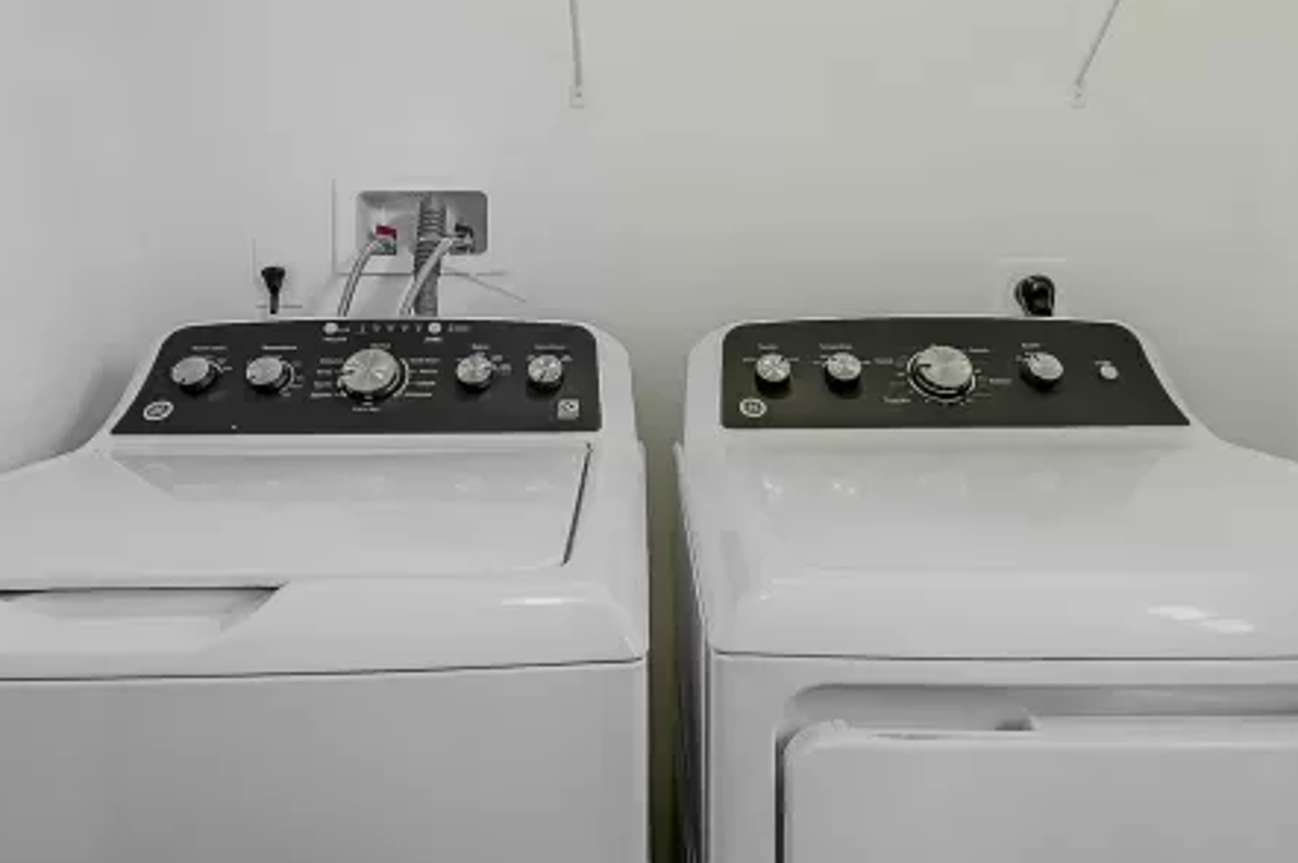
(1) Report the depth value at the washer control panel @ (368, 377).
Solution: About 136.0 cm from the camera.
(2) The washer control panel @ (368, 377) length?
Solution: close to 50.7 cm
